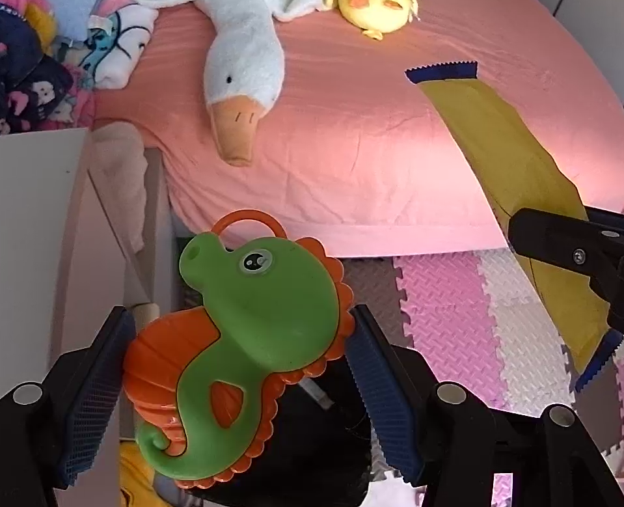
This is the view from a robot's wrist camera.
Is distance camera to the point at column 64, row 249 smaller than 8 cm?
no
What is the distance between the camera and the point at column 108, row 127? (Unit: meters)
0.565 m.
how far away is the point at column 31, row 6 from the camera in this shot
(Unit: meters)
About 0.389 m from the camera.
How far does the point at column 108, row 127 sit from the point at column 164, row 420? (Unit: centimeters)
Around 60.7 cm.
